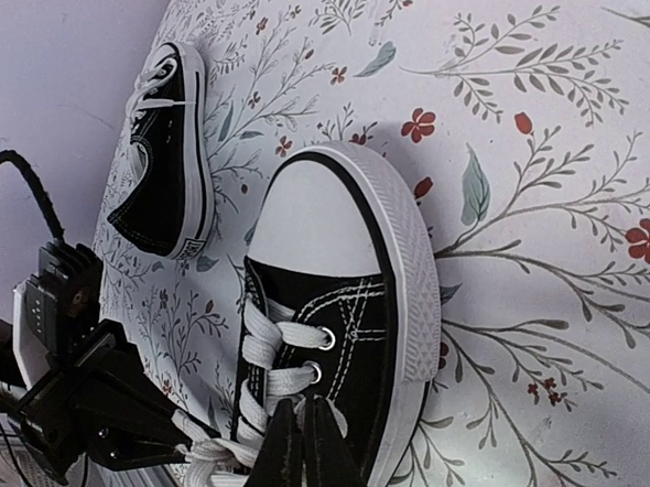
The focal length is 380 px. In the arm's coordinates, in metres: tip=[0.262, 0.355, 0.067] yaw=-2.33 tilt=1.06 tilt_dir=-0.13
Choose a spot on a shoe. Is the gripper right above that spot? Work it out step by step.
Shoe: at (166, 216)
Spot straight below the gripper: (377, 398)
Error right in the image ≈ -0.157 m
Error up in the image ≈ 0.107 m
Image right, in the arm's axes = (cos(yaw), sin(yaw)) = (cos(-2.33), sin(-2.33)) = (-0.688, -0.725)
Image up, in the arm's axes = (-sin(yaw), cos(yaw)) = (0.725, -0.688)
Move = error right · image right + error up · image up = -0.157 · (-0.688, -0.725) + 0.107 · (0.725, -0.688) = (0.186, 0.040) m
Target = tip + move = (0.262, 0.355) + (0.186, 0.040) = (0.448, 0.395) m
Distance to move = √(0.186² + 0.040²) = 0.190 m
Lined up (within 0.02 m)? 0.190 ≥ 0.02, so no
